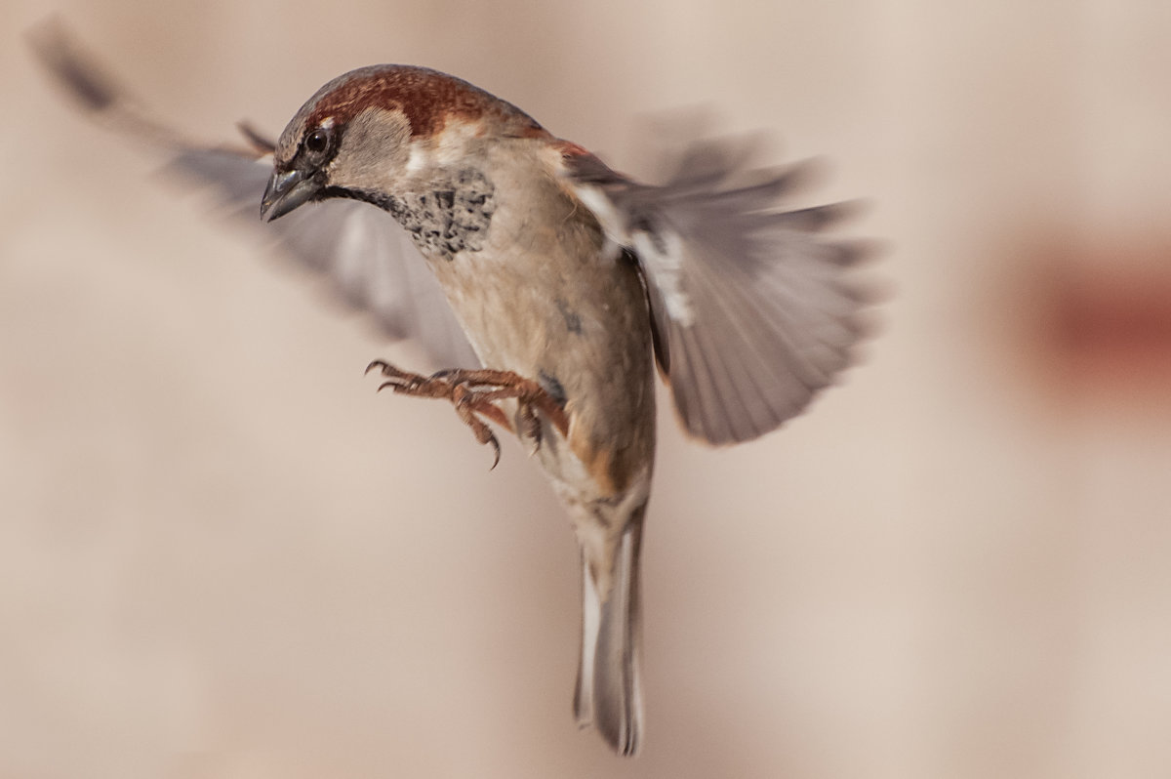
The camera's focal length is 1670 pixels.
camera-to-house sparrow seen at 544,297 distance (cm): 34.2
